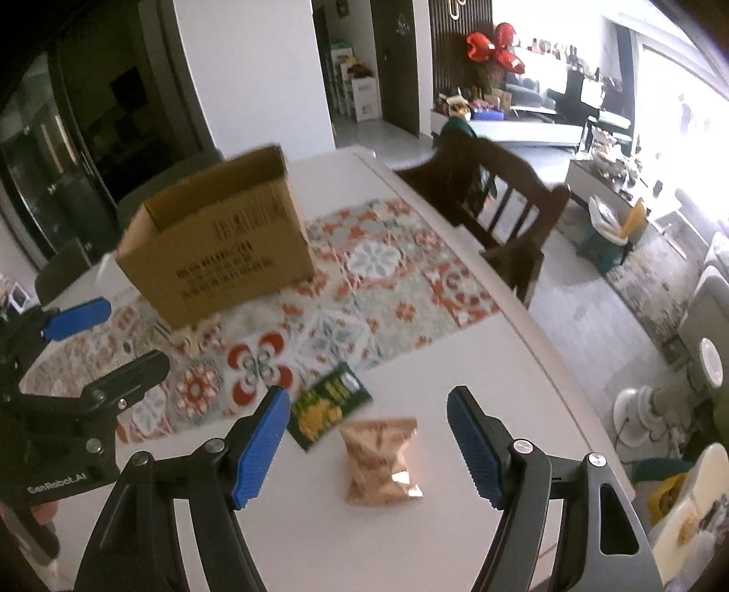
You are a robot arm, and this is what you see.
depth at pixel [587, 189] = 126.0cm
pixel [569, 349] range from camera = 103.5cm
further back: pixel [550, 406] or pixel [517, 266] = Pixel [517, 266]
